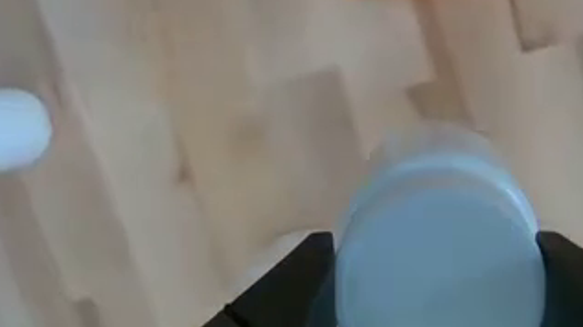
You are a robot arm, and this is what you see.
**Question:** Less than 63 centimetres between the lens and the surface at <39, 228>?
**Answer:** Yes.

**Question:** How far is the surface at <17, 129> from where the picture was taken? Reply in plain English.
**Answer:** That's 30.2 centimetres.

**Question:** Tell me how far into the scene the surface at <59, 252> sits, measured from the camera. Reply in plain English.
**Answer:** Somewhere near 34.0 centimetres.

**Question:** Let me know the depth of the surface at <297, 199>. Reply in plain English.
**Answer:** About 30.7 centimetres.

**Question:** What is the true 3D distance from the surface at <59, 252> to the surface at <67, 184>? Reply in plain English.
**Answer:** Best guess: 3.8 centimetres.

**Question:** What is the depth separation between the surface at <390, 43> and the surface at <67, 184>, the farther of the two? Reply in plain English.
**Answer:** About 4.9 centimetres further away.

**Question:** Report the point-to-point distance between the surface at <390, 43> and the surface at <39, 228>. Reply in plain English.
**Answer:** Approximately 20.8 centimetres.

